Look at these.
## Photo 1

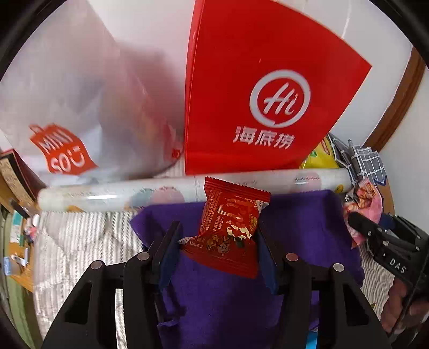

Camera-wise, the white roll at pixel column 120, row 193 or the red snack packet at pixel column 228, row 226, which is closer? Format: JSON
{"answer": "red snack packet"}
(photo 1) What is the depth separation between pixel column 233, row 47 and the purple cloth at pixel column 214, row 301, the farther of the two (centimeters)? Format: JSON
{"answer_cm": 5.0}
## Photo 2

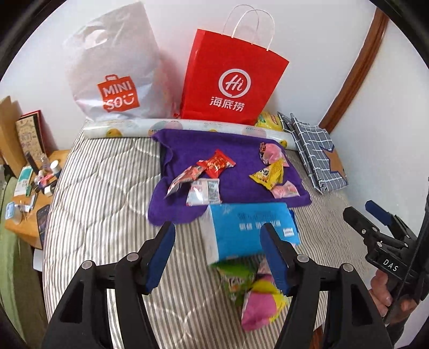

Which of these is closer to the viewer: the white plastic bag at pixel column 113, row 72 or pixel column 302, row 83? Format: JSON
{"answer": "white plastic bag at pixel column 113, row 72"}
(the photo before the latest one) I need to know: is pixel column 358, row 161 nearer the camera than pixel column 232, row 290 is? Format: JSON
{"answer": false}
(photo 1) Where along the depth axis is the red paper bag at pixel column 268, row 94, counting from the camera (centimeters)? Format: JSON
{"answer_cm": 16.9}
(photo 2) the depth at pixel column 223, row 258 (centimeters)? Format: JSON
{"answer_cm": 20.5}
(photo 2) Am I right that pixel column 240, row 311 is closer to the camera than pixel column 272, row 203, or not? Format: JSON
{"answer": true}
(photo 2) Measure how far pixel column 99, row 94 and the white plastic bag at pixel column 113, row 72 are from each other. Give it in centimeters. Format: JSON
{"answer_cm": 7.1}
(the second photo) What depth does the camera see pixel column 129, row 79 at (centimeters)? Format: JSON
{"answer_cm": 25.5}
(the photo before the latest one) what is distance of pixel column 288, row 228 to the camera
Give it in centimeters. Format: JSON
{"answer_cm": 24.3}
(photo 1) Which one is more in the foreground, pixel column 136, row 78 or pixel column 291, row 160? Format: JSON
{"answer": "pixel column 136, row 78"}
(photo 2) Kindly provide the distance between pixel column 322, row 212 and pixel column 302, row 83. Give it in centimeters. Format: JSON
{"answer_cm": 49.3}
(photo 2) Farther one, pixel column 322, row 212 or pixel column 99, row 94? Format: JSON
{"answer": "pixel column 322, row 212"}
